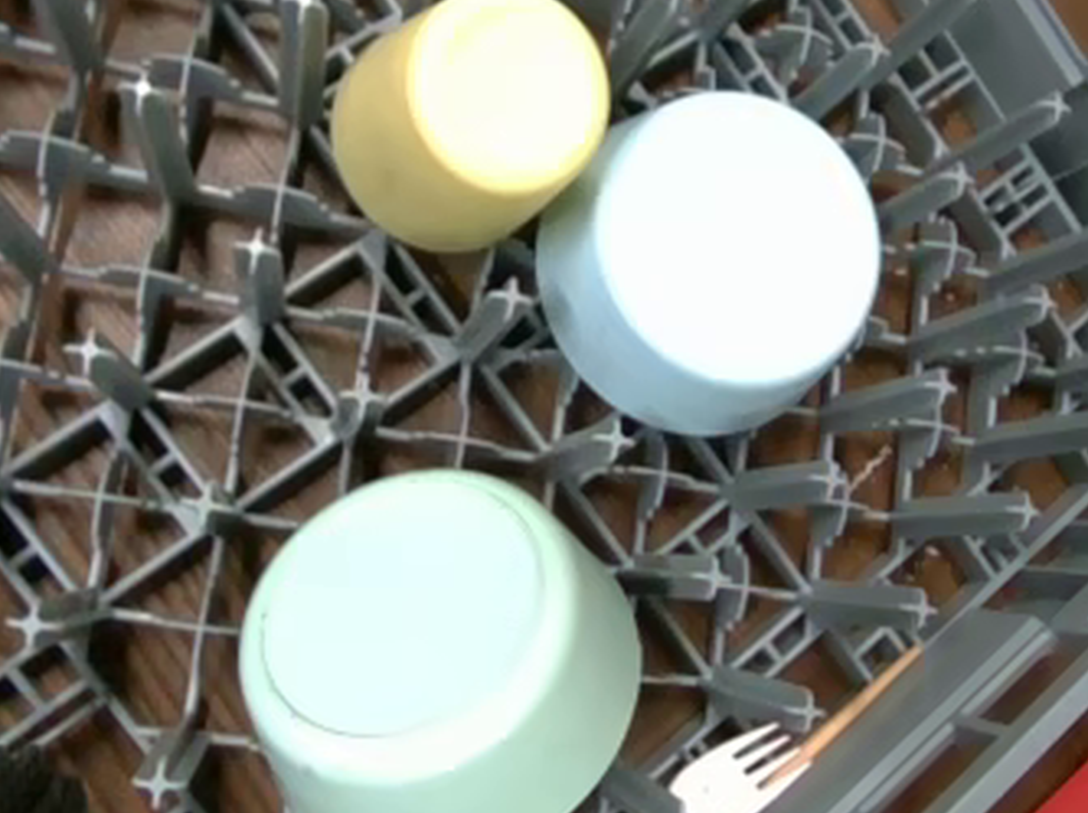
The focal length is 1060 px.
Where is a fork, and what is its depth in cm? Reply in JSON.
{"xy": [746, 772], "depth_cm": 34.8}
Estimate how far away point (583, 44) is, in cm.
29.3
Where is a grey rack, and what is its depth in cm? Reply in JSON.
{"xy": [4, 334], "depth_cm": 35.2}
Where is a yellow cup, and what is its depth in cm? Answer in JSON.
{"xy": [475, 89], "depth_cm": 28.5}
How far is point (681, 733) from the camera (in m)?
0.409
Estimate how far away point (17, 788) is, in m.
0.086
